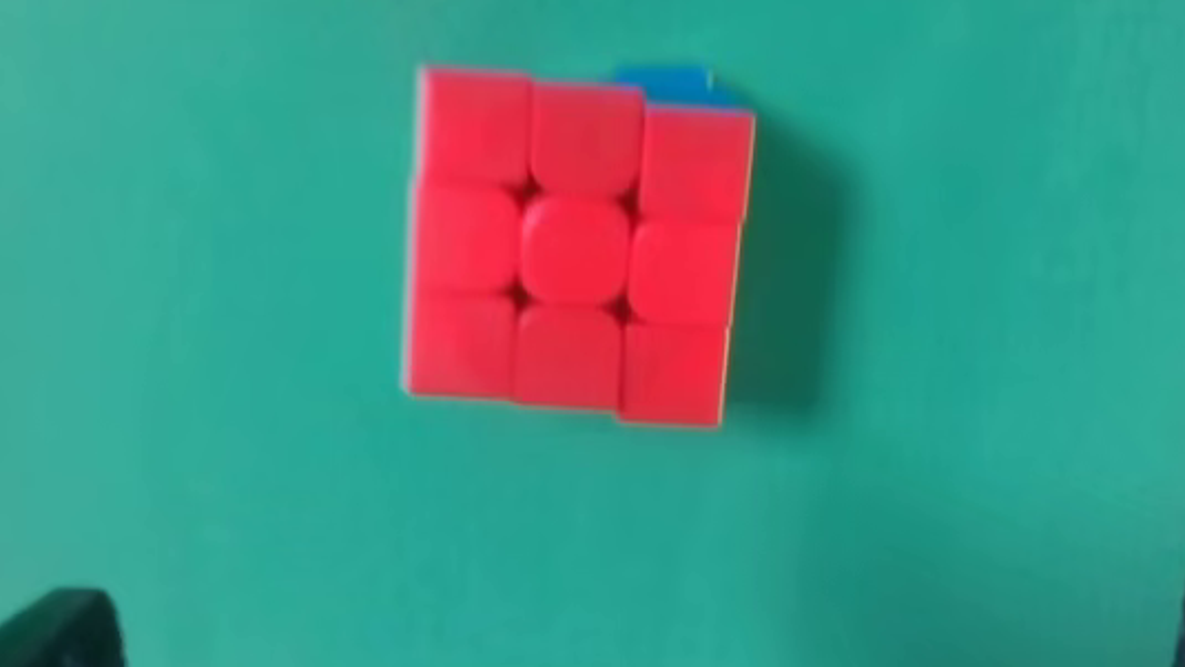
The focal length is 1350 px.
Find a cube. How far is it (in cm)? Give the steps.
Pixel: (576, 249)
Edge pixels: (412, 225), (739, 250)
Apparent span = sqrt((739 - 412)^2 + (250 - 225)^2) = 328 px
Real span: about 5.9 cm
Distance = focal length * real span / apparent span = 1350 * 5.9 / 328 = 24.3 cm
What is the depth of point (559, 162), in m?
0.24
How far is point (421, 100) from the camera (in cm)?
23.5
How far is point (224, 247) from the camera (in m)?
0.30
